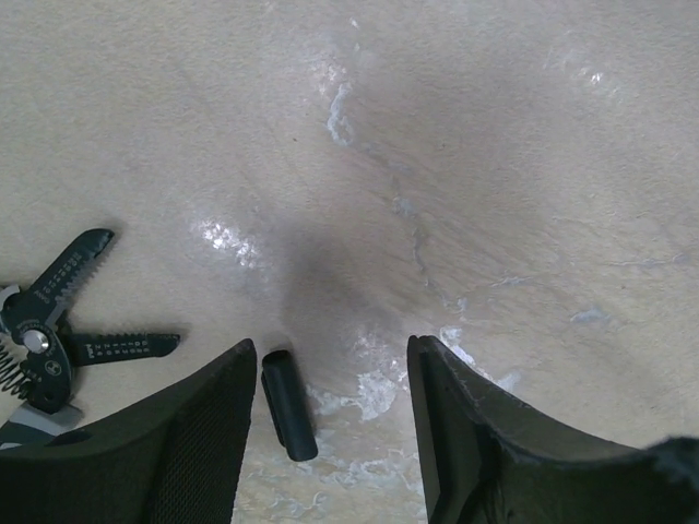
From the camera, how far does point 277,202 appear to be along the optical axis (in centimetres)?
15.5

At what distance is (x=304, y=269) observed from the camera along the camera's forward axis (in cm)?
16.1

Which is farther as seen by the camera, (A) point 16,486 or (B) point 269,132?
(B) point 269,132

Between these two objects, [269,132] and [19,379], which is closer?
[269,132]

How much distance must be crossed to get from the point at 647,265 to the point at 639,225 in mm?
15

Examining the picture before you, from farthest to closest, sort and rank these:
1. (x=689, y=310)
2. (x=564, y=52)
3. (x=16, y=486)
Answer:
1. (x=689, y=310)
2. (x=564, y=52)
3. (x=16, y=486)

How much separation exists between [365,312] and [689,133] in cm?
11.7

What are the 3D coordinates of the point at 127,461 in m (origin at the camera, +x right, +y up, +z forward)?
(-0.031, -0.028, 0.065)

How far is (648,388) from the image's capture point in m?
0.17

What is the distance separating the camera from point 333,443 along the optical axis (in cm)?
18.2

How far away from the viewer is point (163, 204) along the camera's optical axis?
0.518 feet

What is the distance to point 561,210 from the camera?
0.489 ft

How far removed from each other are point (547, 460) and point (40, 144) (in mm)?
171

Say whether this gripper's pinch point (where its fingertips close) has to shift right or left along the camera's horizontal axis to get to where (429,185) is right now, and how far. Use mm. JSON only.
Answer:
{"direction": "right", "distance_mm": 29}

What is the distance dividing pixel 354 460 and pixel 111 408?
96mm

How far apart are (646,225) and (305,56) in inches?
4.76

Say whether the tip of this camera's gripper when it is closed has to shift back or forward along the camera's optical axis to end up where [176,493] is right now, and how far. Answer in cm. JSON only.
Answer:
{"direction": "back", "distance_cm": 6.6}

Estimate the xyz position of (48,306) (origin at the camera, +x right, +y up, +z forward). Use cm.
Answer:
(-10.2, -1.5, 16.1)

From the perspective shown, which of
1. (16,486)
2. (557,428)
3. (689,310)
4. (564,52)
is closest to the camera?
(16,486)

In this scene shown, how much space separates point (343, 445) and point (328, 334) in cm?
4.8

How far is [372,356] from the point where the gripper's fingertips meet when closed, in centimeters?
2.6

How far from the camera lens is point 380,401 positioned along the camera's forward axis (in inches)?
6.88

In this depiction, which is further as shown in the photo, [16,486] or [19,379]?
[19,379]

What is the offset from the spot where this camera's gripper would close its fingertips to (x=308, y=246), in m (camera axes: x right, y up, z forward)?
(-0.011, 0.031, 0.010)

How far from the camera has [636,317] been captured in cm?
15.8

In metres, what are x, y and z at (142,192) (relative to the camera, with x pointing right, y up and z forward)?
(-0.068, 0.023, 0.157)

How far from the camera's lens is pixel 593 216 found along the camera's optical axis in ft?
0.49
